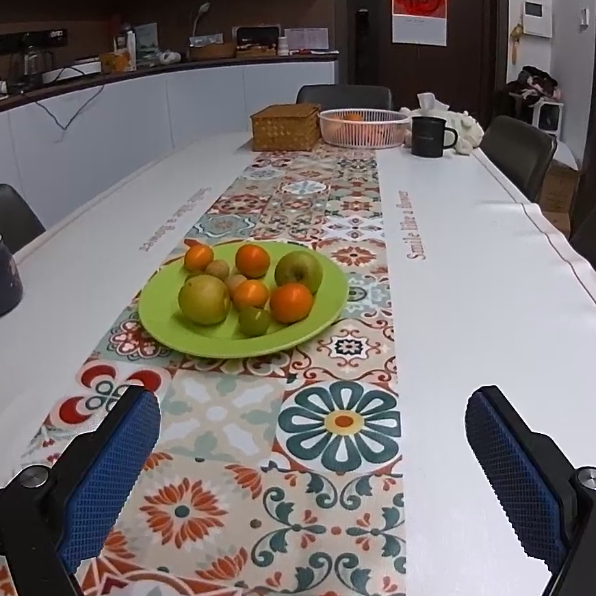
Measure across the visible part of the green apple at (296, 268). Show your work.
Physical size ≈ 4.7 cm
Edges: (277, 264), (322, 275)
Size in pixels = √((322 − 277)² + (275 − 264)²) = 46 px
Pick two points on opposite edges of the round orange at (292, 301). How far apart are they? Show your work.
Physical size ≈ 4.1 cm
Edges: (271, 312), (310, 293)
Size in pixels = √((310 − 271)² + (312 − 293)²) = 43 px
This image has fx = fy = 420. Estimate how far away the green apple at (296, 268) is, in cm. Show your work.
Depth = focal length × physical size ÷ size in pixels = 420 × 4.7 ÷ 46 = 42.9 cm
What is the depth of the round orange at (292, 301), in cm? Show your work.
Depth = focal length × physical size ÷ size in pixels = 420 × 4.1 ÷ 43 = 40.0 cm
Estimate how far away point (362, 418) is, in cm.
30.8
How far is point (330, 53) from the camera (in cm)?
207.6
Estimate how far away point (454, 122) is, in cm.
109.5
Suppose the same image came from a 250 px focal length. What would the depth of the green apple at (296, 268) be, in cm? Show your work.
Depth = focal length × physical size ÷ size in pixels = 250 × 4.7 ÷ 46 = 25.5 cm
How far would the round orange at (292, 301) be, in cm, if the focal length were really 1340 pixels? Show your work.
Depth = focal length × physical size ÷ size in pixels = 1340 × 4.1 ÷ 43 = 127.8 cm
